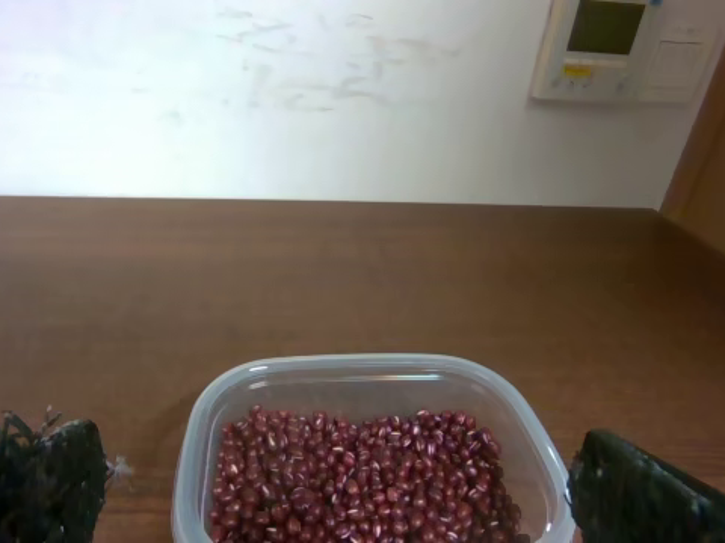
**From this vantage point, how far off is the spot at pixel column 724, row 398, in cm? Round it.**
38 cm

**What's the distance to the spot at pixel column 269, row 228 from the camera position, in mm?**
544 mm

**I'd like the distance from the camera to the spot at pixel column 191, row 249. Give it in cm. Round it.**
49 cm

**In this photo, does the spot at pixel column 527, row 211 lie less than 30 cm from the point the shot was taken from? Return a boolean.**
false

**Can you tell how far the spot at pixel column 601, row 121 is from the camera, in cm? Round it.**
64 cm

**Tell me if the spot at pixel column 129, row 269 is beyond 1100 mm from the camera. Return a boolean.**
false

